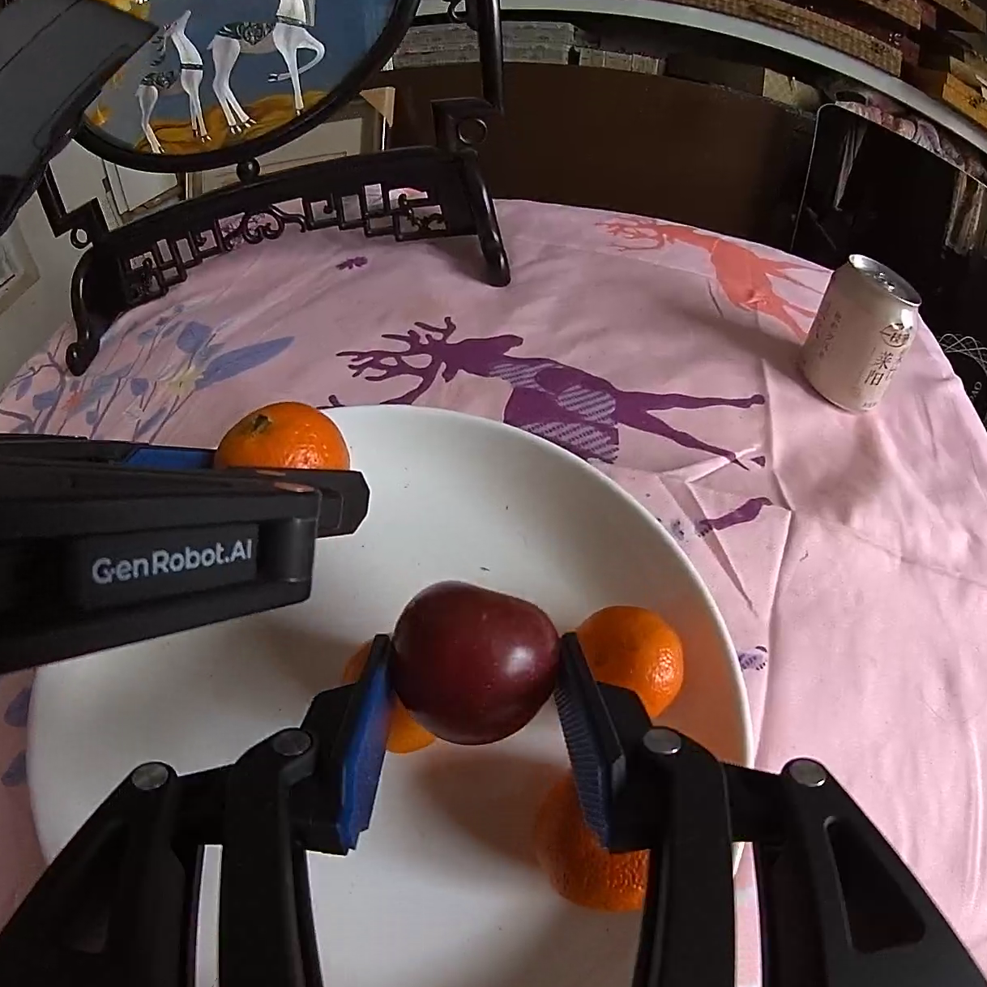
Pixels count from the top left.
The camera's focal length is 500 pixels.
width of the glossy dark red round fruit? -> 36 millimeters.
Length of the straight line joining the white plate at pixel <447, 942> and the glossy dark red round fruit at pixel <475, 656>? -> 103 millimeters.
Let me know the depth of the can. -> 202 millimeters.
What's the range from the camera to the glossy dark red round fruit? -> 99 millimeters.
